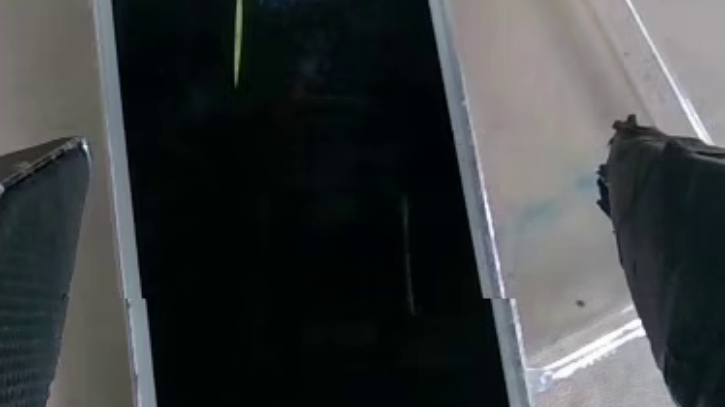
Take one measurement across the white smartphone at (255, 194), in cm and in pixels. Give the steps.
Physical span ≈ 5.4 cm
Edge pixels: (115, 210), (477, 169)
Span in pixels = √((477 − 115)² + (210 − 169)²) = 364 px
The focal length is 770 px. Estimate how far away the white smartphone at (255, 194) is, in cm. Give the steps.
Depth = focal length × physical span ÷ span in pixels = 770 × 5.4 ÷ 364 = 11.4 cm
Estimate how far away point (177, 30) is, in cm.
12.1
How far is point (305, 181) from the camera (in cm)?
11.3
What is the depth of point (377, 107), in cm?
11.6
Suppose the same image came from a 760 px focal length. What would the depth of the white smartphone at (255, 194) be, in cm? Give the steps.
Depth = focal length × physical span ÷ span in pixels = 760 × 5.4 ÷ 364 = 11.3 cm
